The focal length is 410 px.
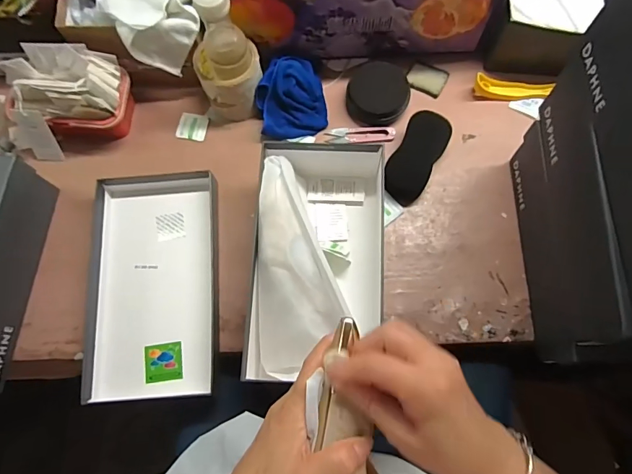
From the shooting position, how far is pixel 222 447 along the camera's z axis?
405 mm

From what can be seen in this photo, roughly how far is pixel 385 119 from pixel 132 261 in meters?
0.415

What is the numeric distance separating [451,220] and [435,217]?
0.91 inches

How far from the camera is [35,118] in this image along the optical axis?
59.5 cm

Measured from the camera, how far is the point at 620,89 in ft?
1.219

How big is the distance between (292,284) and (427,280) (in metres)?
0.197

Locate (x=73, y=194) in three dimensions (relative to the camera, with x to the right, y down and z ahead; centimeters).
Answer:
(-36.7, -6.2, 64.0)

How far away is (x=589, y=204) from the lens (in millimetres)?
410

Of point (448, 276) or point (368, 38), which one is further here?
point (368, 38)

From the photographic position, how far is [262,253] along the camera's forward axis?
497 mm

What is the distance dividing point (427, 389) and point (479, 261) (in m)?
0.361

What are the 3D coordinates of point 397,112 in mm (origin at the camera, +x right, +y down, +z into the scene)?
(120, -179, 611)

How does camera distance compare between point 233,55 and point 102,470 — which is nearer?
point 233,55

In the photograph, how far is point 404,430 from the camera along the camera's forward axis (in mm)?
257

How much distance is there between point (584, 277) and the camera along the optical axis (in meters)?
0.415

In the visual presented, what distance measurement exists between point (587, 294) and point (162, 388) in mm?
510

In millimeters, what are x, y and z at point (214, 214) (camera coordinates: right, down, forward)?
(-140, -29, 583)

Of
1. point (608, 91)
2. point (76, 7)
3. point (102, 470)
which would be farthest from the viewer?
point (102, 470)

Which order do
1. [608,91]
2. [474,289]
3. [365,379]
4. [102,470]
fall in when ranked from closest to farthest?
[365,379]
[608,91]
[474,289]
[102,470]

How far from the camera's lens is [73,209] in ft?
2.081

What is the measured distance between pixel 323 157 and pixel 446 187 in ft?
0.603

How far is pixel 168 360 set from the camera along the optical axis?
0.540 metres
